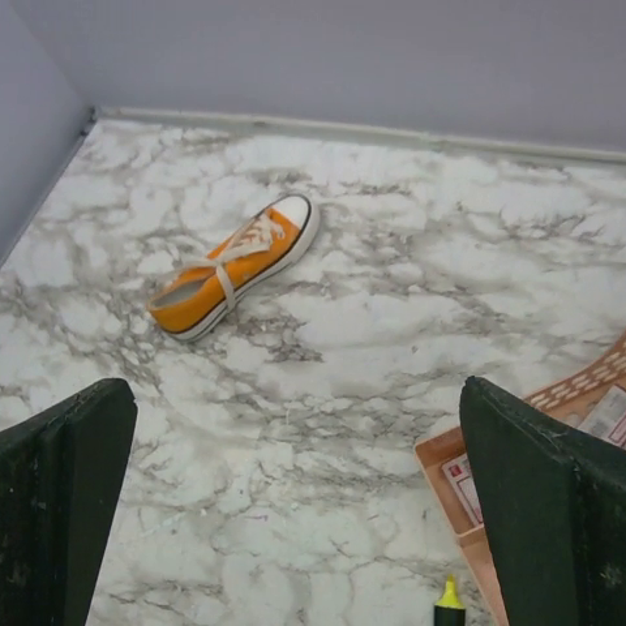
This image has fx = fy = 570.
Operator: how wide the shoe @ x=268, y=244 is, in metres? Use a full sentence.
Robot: The span of the shoe @ x=268, y=244 from edge to edge is 0.063m.
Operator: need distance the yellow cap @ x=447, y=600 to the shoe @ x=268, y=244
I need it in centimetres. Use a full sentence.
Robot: Between the yellow cap @ x=447, y=600 and the shoe @ x=268, y=244, the distance is 42.8cm.
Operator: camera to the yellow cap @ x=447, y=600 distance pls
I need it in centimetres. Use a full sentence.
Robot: The yellow cap @ x=447, y=600 lies at roughly 50.0cm from the camera.
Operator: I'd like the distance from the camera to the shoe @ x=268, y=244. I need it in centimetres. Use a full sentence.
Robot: In camera coordinates, the shoe @ x=268, y=244 has a depth of 69.2cm.
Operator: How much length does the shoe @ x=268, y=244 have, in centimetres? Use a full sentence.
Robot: The estimated length of the shoe @ x=268, y=244 is 24.3cm.
